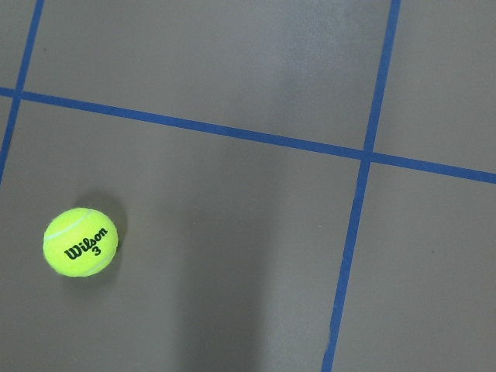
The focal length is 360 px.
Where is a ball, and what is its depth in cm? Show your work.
Pixel: (80, 239)
Endpoints: (80, 208), (80, 276)
Apparent size = 276 - 208 = 68 px
True size: about 6.6 cm
Distance = focal length * true size / apparent size = 360 * 6.6 / 68 = 34.9 cm
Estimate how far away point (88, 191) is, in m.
0.402
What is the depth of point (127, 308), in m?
0.389
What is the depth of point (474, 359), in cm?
35.3
